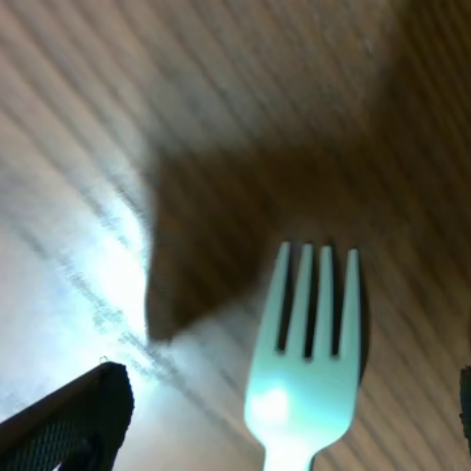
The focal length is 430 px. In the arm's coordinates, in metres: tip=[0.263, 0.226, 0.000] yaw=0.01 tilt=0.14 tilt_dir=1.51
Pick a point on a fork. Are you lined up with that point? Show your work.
Fork: pixel (301, 397)
Going straight down, the gripper lands at: (284, 382)
Offset right in the image ≈ 0.004 m
Offset up in the image ≈ -0.004 m
Image right, in the arm's axes = (cos(yaw), sin(yaw)) = (cos(0.01), sin(0.01)) = (1.000, 0.010)
Image up, in the arm's axes = (-sin(yaw), cos(yaw)) = (-0.010, 1.000)
Move = offset right × image right + offset up × image up = 0.004 × (1.000, 0.010) + (-0.004) × (-0.010, 1.000) = (0.004, -0.004) m
Goal = tip + move = (0.263, 0.226) + (0.004, -0.004) = (0.267, 0.222) m
Distance to move = √(0.004² + (-0.004)²) = 0.006 m
Lined up (within 0.02 m)? 0.006 < 0.02, so yes
